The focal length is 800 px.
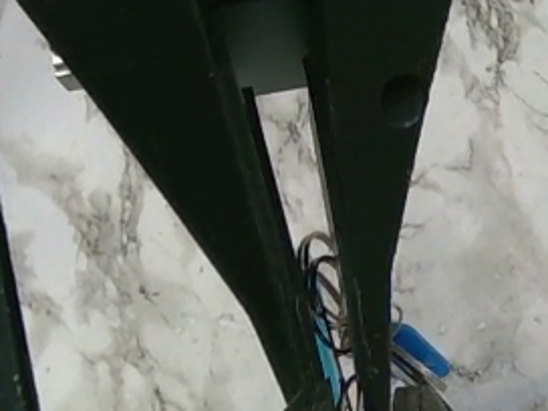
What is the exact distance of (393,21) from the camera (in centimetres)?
11.3

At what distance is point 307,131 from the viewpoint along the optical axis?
1.393ft

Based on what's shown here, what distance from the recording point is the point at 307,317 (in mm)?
153

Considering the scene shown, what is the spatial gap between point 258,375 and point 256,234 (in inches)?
9.49

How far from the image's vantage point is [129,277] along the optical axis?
0.434m

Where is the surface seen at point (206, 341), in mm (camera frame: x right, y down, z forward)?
(-32, 66, 390)

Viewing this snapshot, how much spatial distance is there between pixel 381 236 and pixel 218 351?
25.5 centimetres

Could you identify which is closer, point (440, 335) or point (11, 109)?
point (440, 335)

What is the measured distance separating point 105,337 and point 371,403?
0.282 metres

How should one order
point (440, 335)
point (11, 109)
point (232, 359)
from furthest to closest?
point (11, 109), point (232, 359), point (440, 335)

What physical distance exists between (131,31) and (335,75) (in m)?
0.030

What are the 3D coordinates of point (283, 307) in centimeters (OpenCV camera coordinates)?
(0.2, 1.9, 14.5)

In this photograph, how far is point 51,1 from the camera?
0.332ft

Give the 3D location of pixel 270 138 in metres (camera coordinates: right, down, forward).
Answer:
(0.000, -0.035, 0.436)

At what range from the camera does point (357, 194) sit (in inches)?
5.33

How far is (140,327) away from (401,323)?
14.4 centimetres

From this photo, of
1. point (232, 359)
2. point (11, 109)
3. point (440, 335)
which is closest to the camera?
point (440, 335)

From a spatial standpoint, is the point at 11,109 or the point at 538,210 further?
the point at 11,109

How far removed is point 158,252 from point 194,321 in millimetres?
52

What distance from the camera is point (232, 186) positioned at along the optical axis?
0.427ft

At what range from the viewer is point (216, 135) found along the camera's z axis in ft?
0.404

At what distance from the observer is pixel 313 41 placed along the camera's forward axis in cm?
12.8
